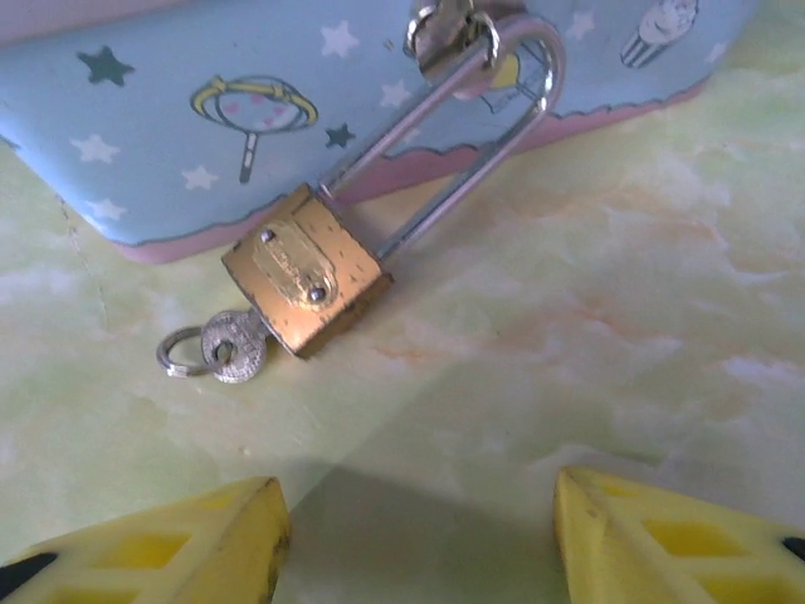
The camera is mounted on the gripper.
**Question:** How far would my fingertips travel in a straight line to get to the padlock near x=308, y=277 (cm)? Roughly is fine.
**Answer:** 5 cm

